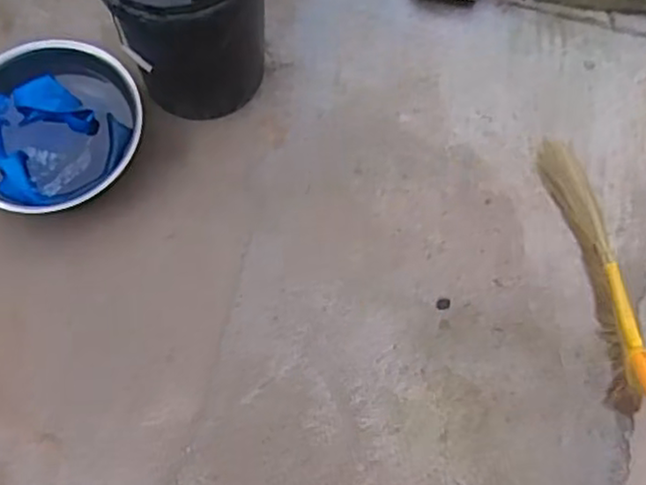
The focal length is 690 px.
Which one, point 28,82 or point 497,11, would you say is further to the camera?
point 497,11

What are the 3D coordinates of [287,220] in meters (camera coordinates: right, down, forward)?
(-0.071, -0.040, 1.347)

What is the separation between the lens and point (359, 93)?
4.774 ft

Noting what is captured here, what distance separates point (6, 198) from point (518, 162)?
98.4cm

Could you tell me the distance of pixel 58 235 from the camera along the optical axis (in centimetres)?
126.8

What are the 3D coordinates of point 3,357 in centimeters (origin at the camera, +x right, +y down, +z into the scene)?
(-57.7, 20.7, 118.7)

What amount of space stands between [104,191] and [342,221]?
46.2 cm

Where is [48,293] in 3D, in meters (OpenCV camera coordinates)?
(-0.509, 0.094, 1.235)

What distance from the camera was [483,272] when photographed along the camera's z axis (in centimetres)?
134.8

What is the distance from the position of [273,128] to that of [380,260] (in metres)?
0.340

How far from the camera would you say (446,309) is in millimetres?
1317

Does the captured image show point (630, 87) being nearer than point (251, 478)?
No

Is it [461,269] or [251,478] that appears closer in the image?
[251,478]

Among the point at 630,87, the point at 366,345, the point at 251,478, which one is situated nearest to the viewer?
the point at 251,478

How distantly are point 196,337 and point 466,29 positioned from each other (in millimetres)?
858

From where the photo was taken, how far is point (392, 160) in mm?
1417

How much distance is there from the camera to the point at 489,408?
1.244 metres

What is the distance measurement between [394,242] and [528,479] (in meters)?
0.481

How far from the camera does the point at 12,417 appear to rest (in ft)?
3.803

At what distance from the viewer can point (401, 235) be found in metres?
1.361

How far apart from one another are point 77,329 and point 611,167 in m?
1.077

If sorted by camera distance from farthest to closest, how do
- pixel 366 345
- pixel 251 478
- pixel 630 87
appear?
1. pixel 630 87
2. pixel 366 345
3. pixel 251 478

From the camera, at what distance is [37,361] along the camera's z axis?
1.196 metres
